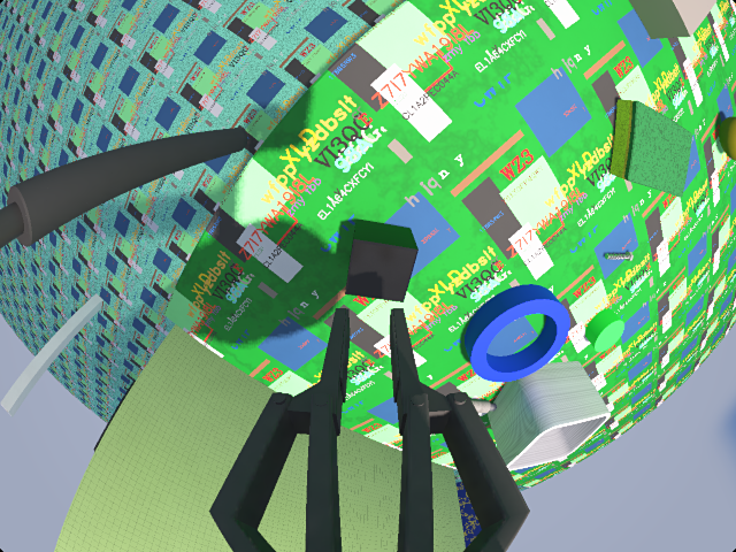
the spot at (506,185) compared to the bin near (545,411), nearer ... The spot at (506,185).
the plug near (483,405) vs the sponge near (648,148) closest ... The sponge.
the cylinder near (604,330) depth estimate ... 23 cm.
